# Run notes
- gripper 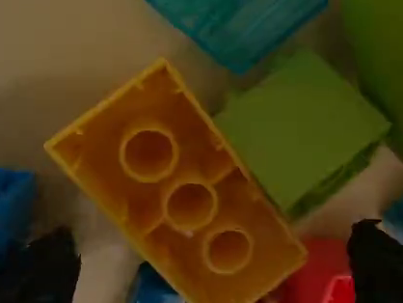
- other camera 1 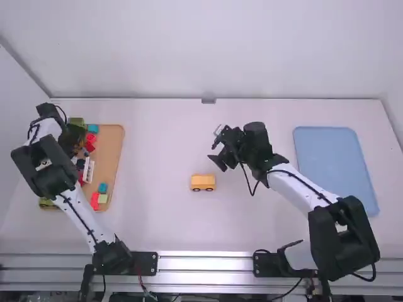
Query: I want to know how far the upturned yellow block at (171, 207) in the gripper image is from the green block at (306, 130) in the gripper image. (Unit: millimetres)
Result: 38 mm
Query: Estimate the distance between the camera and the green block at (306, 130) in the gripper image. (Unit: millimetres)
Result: 92 mm
